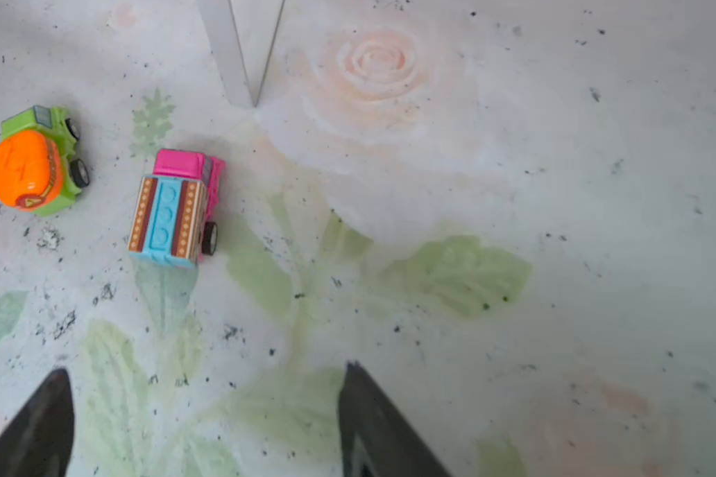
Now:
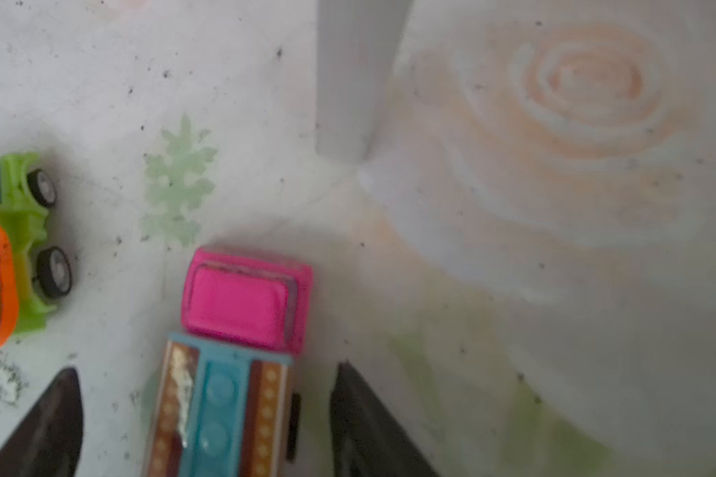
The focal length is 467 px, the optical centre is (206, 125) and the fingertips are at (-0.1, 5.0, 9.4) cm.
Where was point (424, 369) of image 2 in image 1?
[283, 211]
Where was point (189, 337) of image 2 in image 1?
[153, 174]
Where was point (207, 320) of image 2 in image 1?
[162, 168]
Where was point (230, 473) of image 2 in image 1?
[171, 229]
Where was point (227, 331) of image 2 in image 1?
[172, 171]
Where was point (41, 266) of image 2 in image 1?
[73, 168]
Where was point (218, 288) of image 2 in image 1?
[169, 156]
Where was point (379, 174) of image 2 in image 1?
[265, 114]
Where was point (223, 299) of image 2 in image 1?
[171, 160]
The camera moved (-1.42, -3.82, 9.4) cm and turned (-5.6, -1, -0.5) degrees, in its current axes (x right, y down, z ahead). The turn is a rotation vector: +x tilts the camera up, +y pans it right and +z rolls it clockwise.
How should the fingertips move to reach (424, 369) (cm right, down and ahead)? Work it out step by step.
Match in image 1: (283, 211)
Lens distortion: small
Without the rotation = (283, 211) rotated by (5.6, 1, 0.5) degrees = (290, 165)
Parallax in y = 165 − 369 = -204 px
Pixels from centre = 165 − 125 = 40 px
Depth = (focal length × move down − pixels from centre × move ahead) ÷ parallax = (467 × (-3.82) − 40 × 9.4) ÷ (-204) = (-1783.94 − 376) ÷ (-204) = -2159.94 ÷ (-204) = 10.6 cm
Right of the camera ≈ 5.0 cm
Down from the camera ≈ 5.2 cm
From the fingertips = (right, down, depth) − fingertips = (5.0, 5.2, 10.6) − (-0.1, 5.0, 9.4) = (5.1, 0.2, 1.2) cm
Between the fingers? no
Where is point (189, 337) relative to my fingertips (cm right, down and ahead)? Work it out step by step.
Match in image 1: (153, 174)
Lens distortion: small
Without the rotation = (153, 174) rotated by (5.6, 1, 0.5) degrees = (161, 128)
Parallax in y = 128 − 337 = -209 px
Pixels from centre = 128 − 125 = 3 px
Depth = (focal length × move down − pixels from centre × move ahead) ÷ parallax = (467 × (-3.82) − 3 × 9.4) ÷ (-209) = (-1783.94 − 28.2) ÷ (-209) = -1812.14 ÷ (-209) = 8.7 cm
Right of the camera ≈ -0.3 cm
Down from the camera ≈ 3.7 cm
From the fingertips = (right, down, depth) − fingertips = (-0.3, 3.7, 8.7) − (-0.1, 5.0, 9.4) = (-0.2, -1.3, -0.7) cm
Between the fingers? maybe
